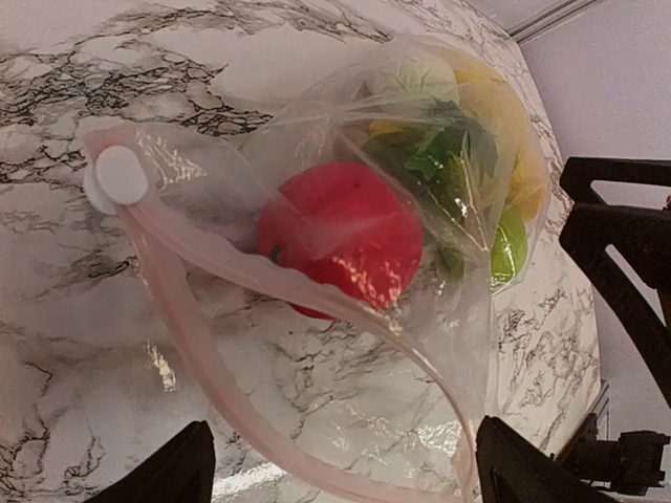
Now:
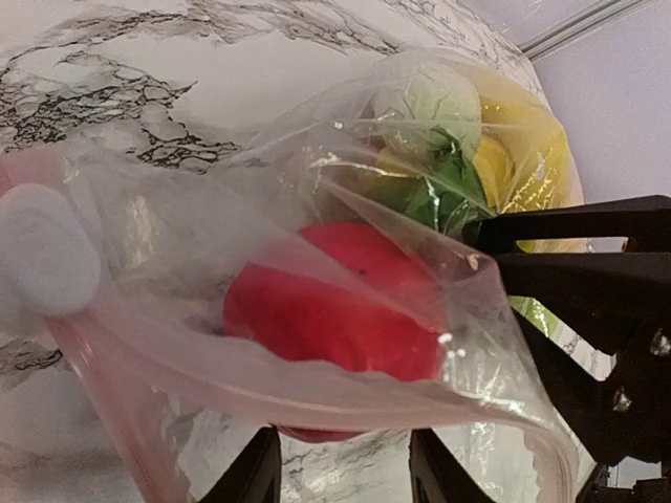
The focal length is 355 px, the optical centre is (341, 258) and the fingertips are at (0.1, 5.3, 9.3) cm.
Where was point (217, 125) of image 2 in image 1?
[245, 98]
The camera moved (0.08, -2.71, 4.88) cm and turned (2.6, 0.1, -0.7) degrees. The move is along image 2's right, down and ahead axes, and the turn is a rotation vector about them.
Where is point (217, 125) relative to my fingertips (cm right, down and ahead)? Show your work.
In image 1: (245, 98)
Lens distortion: large, but it mostly cancels out here
Without the rotation = (245, 98) rotated by (-2.6, -0.1, 0.7) degrees = (248, 116)
Disparity in x = 248 - 217 = 31 px
Pixels from centre = 248 - 341 = -93 px
Depth = (focal length * move right - pixels from centre * move ahead) / disparity = (355 * 0.08 - (-93) * 4.88) / 31 = (28.4 - (-453.84)) / 31 = 482.24 / 31 = 15.6 cm
Right of the camera ≈ -6.0 cm
Down from the camera ≈ -6.4 cm
Offset = (right, down, depth) - fingertips = (-6.0, -6.4, 15.6) - (0.1, 5.3, 9.3) = (-6.1, -11.7, 6.3) cm
Between the fingers? no
